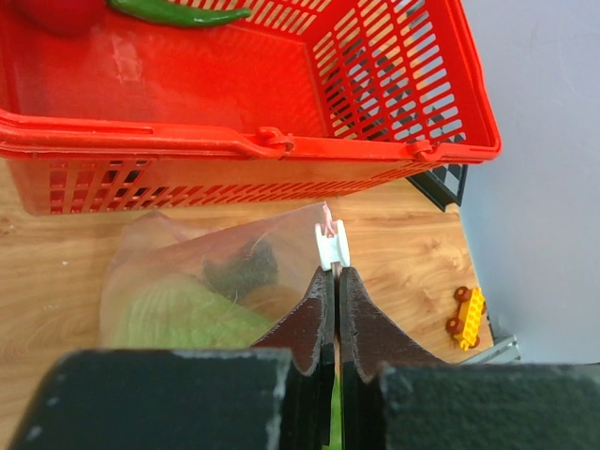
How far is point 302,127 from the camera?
583mm

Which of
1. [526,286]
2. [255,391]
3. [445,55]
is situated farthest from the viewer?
[526,286]

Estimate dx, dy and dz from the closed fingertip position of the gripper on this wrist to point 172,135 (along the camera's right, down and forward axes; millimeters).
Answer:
(-79, -65, 67)

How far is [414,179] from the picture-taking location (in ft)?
2.28

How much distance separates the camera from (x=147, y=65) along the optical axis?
18.96 inches

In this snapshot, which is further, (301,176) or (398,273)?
(398,273)

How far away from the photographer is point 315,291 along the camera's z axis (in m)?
0.12

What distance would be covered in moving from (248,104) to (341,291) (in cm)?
46.7

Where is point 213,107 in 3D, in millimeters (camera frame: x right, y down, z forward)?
(-105, -145, 513)

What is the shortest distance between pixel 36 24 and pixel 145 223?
0.21 m

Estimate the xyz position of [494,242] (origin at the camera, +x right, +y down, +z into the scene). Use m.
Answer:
(0.391, 0.035, 0.777)

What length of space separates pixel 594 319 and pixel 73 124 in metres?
0.78

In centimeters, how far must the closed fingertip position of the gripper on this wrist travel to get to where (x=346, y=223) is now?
45.0

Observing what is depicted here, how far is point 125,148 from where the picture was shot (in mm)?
207

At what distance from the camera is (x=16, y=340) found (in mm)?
358

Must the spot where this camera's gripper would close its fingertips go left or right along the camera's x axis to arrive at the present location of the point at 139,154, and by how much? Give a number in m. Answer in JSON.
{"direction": "left", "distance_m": 0.096}

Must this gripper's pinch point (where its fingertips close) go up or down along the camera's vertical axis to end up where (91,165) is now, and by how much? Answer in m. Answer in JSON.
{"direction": "up", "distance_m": 0.055}

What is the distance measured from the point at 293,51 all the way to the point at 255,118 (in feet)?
0.49

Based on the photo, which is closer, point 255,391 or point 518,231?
point 255,391

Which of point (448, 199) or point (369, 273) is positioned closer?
point (369, 273)

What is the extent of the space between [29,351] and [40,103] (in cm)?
22.7

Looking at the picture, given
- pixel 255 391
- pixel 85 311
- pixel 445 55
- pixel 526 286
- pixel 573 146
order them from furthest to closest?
pixel 526 286, pixel 573 146, pixel 445 55, pixel 85 311, pixel 255 391

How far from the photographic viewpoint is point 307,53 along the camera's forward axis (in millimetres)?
624

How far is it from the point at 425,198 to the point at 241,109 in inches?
14.38

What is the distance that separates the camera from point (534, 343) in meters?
0.73

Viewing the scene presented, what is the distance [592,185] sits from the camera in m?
0.63

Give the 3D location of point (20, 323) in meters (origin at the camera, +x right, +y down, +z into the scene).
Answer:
(-0.233, 0.083, 0.362)
